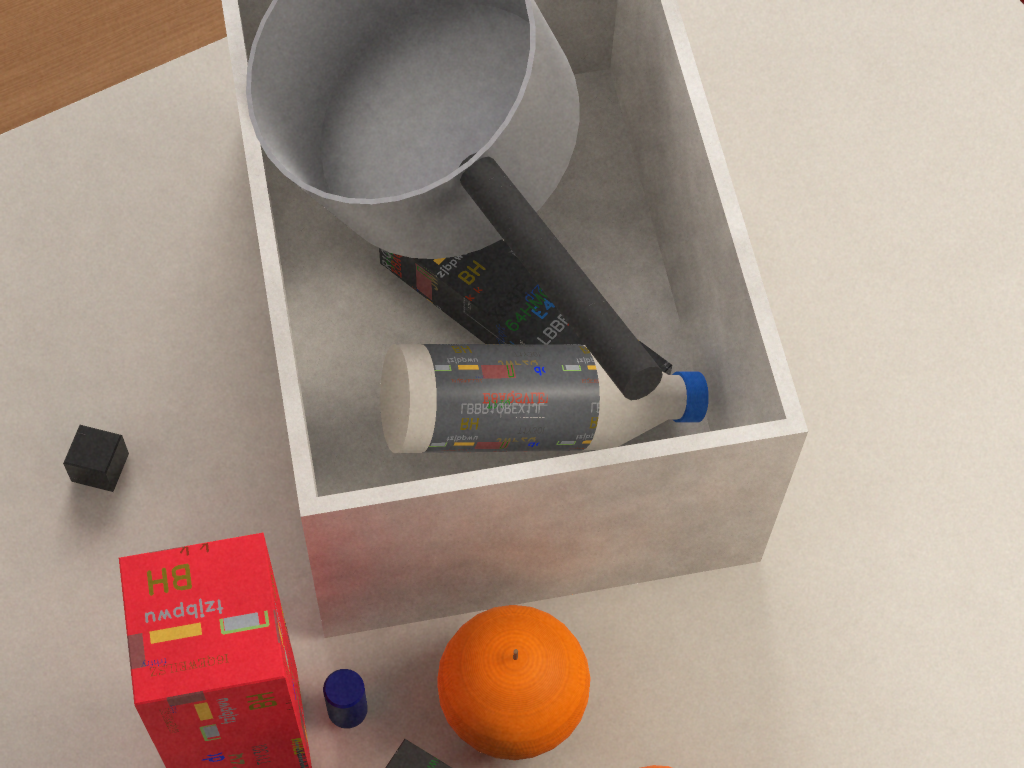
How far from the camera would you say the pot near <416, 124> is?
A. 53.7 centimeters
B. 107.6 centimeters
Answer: B
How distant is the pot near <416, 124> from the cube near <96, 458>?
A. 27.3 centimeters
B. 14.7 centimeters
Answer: A
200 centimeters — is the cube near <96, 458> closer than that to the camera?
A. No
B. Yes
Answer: B
